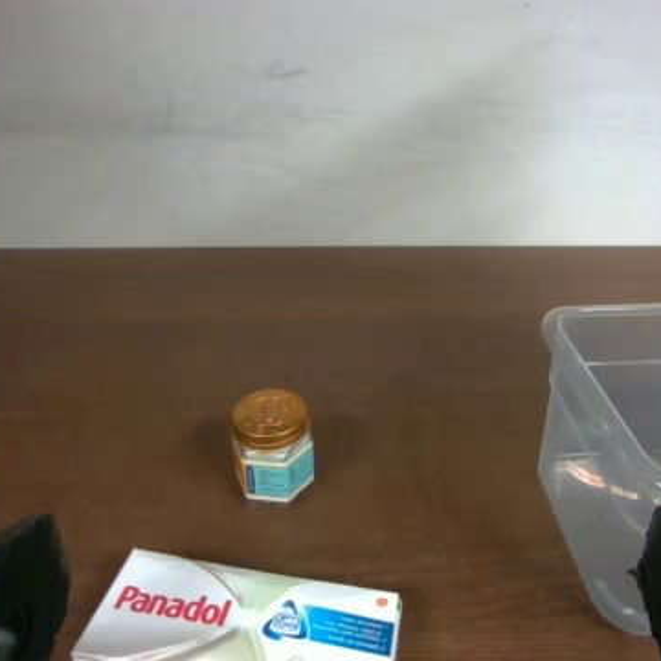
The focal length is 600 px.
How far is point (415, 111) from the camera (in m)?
0.566
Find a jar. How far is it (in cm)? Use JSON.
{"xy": [270, 414], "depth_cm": 30.9}
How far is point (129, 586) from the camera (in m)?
0.247
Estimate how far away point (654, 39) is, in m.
0.540
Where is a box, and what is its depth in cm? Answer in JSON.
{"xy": [188, 608], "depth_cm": 23.8}
